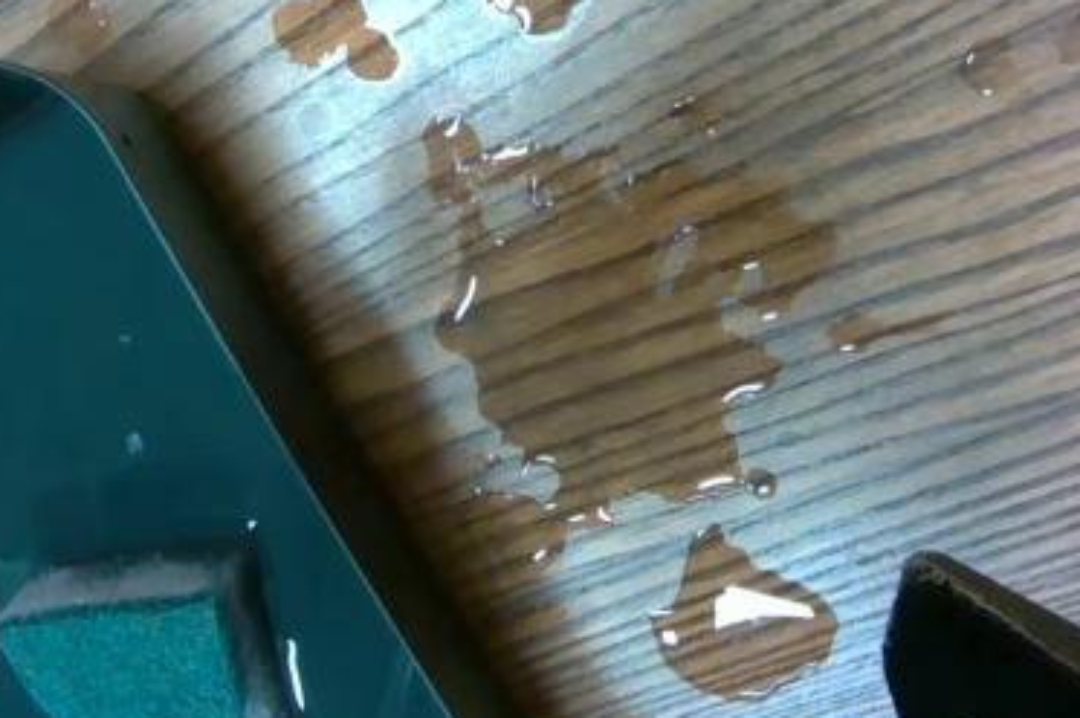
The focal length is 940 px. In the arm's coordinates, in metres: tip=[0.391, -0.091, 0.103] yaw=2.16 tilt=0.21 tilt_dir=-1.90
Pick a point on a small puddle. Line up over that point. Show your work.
Small puddle: at (632, 319)
Going straight down, the gripper lands at: (503, 289)
Error right in the picture ≈ 0.027 m
Error up in the picture ≈ -0.005 m
Picture right, in the arm's axes = (cos(yaw), sin(yaw)) = (cos(2.16), sin(2.16)) = (-0.556, 0.831)
Picture up, in the arm's axes = (-sin(yaw), cos(yaw)) = (-0.831, -0.556)
Move = error right * picture right + error up * picture up = 0.027 * (-0.556, 0.831) + (-0.005) * (-0.831, -0.556) = (-0.011, 0.025) m
Goal = tip + move = (0.391, -0.091) + (-0.011, 0.025) = (0.380, -0.066) m
Length of the move = sqrt((-0.011)^2 + 0.025^2) = 0.027 m
Lined up before moving (within 0.02 m)? 0.027 >= 0.02, so no
